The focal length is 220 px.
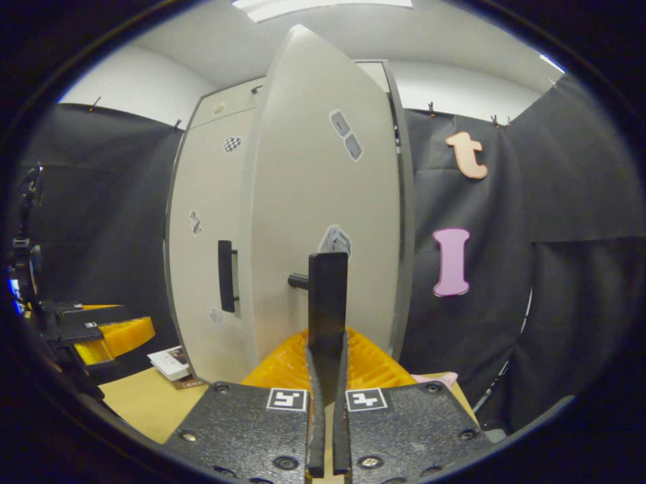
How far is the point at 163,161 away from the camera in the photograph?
0.83m

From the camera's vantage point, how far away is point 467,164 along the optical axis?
61.2cm

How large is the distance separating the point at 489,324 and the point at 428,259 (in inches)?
15.70

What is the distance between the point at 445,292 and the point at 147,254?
4.302 ft

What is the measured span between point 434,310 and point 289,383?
2.502ft

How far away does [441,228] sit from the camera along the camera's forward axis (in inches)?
26.25

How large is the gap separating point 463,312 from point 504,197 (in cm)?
50.5

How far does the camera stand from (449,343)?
0.64m

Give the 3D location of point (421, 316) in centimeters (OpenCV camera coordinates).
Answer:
(36.1, 30.7, 68.7)

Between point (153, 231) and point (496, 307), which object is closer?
point (496, 307)

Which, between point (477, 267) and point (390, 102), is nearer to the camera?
point (390, 102)

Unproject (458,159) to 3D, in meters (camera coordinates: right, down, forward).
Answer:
(0.496, -0.348, 0.625)

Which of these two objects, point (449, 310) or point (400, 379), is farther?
point (449, 310)

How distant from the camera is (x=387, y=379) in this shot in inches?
2.73

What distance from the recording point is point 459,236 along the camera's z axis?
641 millimetres

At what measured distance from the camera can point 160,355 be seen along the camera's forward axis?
0.42m

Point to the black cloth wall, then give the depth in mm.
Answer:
[499,302], 568 mm

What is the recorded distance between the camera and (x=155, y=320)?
0.78 metres
